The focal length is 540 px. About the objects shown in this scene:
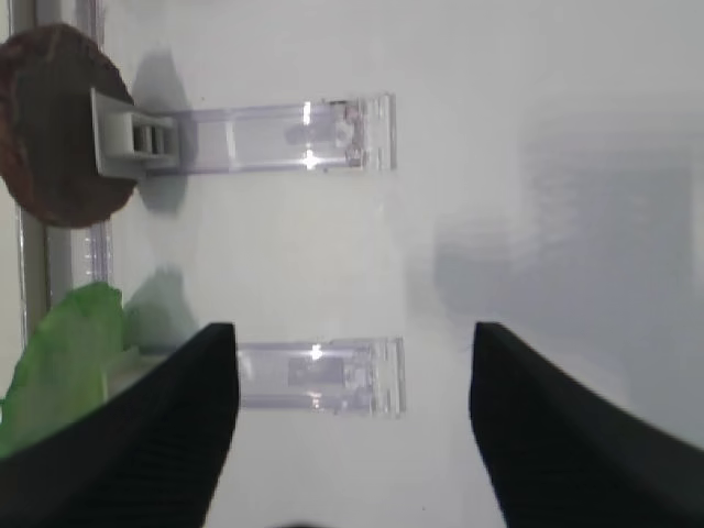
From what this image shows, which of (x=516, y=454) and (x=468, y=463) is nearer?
(x=516, y=454)

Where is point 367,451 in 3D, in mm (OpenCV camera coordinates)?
(7, 109, 288)

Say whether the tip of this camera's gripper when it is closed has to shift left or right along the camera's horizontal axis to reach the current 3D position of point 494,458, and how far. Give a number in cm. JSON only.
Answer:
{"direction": "right", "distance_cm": 2.8}

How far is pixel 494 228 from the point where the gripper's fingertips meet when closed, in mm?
166

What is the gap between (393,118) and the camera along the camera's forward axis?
0.902ft

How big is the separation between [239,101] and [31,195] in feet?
0.37

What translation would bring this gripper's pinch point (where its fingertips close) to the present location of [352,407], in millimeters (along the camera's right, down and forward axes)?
(-1, 61, 165)

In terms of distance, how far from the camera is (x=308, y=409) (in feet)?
0.96

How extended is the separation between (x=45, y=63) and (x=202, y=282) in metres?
0.13

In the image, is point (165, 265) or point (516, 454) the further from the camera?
point (165, 265)

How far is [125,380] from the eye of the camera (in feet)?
0.89

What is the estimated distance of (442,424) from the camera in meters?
0.28

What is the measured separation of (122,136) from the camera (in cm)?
25.7

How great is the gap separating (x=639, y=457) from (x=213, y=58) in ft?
0.92

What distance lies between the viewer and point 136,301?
30.8 centimetres

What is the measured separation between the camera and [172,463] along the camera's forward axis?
0.274 feet

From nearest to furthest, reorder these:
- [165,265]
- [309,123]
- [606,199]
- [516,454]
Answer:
[516,454] → [606,199] → [309,123] → [165,265]

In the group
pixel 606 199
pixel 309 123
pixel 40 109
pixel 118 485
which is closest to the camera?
pixel 118 485

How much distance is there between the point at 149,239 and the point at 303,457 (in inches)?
5.84

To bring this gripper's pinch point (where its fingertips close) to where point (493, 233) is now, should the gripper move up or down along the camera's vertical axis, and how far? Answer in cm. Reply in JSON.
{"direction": "up", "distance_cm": 3.2}

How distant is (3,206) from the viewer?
0.31 meters

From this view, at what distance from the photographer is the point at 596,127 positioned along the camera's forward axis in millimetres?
258

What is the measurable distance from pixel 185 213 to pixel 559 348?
0.687 ft

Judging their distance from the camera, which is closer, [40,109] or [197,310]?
[40,109]

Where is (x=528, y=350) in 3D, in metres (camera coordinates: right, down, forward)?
(0.033, 0.020, 0.103)

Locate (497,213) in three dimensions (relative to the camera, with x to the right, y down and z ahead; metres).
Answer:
(0.071, -0.016, 0.268)
